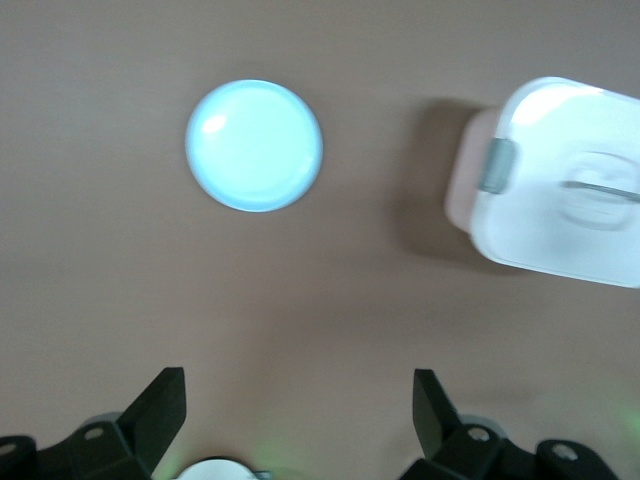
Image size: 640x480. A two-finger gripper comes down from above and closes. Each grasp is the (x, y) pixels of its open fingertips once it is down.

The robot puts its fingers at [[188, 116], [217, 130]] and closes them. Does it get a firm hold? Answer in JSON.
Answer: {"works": true}

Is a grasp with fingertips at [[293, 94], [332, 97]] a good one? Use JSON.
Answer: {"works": false, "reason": "finger_hits_object"}

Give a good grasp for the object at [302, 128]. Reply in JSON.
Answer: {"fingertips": [[247, 74], [250, 110]]}

